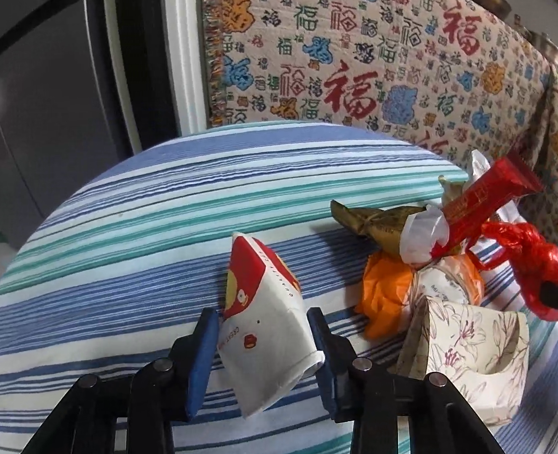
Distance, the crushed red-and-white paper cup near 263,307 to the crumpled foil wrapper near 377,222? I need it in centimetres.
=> My estimate is 8.2 cm.
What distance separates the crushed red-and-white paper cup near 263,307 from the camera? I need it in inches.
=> Around 4.1 in.
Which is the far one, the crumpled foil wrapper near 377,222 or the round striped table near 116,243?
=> The round striped table sits farther back.
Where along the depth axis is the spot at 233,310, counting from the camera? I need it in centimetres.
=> I'd estimate 11.7 cm.
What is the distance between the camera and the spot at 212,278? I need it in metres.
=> I'd estimate 0.158 m.
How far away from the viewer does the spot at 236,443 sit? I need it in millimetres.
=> 90 mm.
